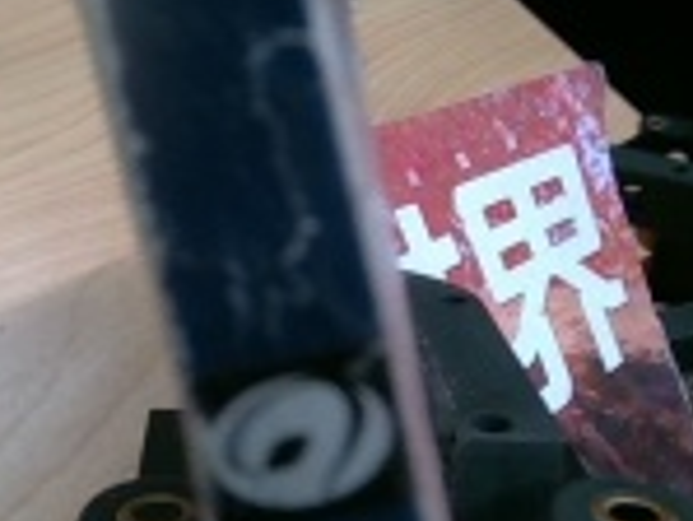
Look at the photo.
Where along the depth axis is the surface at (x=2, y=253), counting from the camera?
About 22.2 centimetres.
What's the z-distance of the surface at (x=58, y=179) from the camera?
About 24.4 centimetres.
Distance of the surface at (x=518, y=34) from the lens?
About 41.7 centimetres.
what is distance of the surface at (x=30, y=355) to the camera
About 20.9 centimetres.
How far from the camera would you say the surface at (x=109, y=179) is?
About 25.3 centimetres.
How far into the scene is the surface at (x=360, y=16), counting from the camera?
About 36.5 centimetres.
